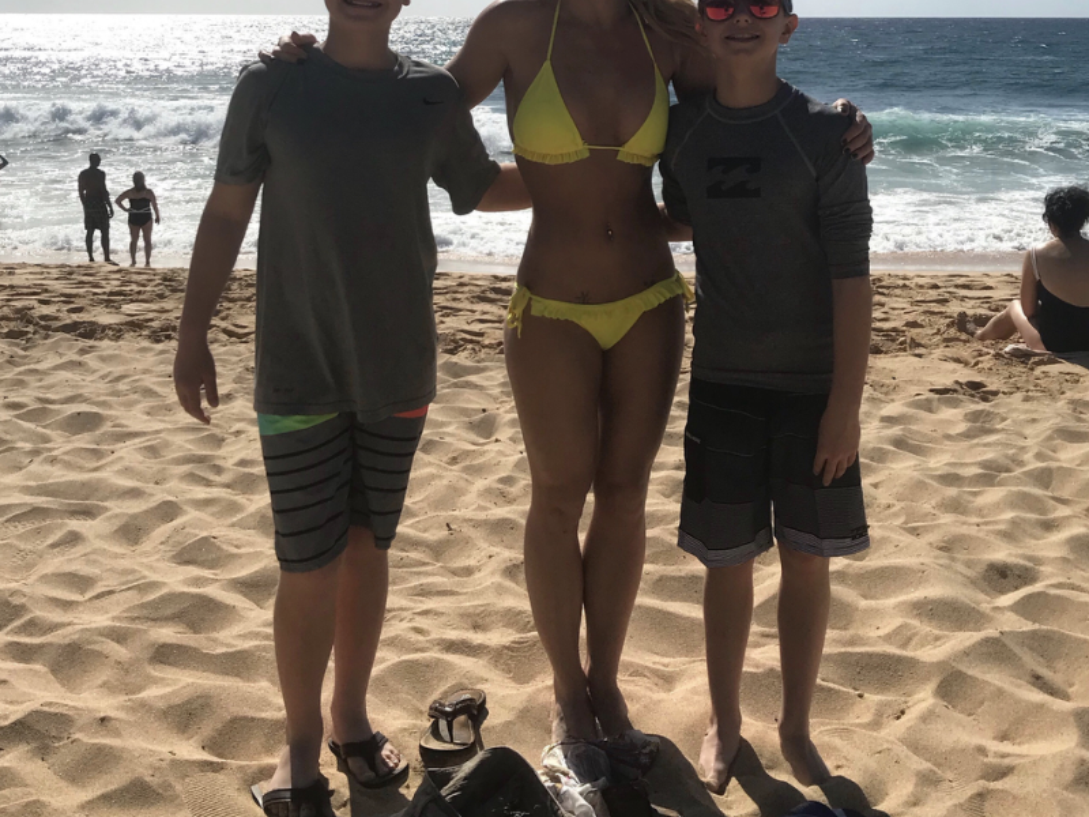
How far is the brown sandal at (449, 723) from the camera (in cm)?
261.5
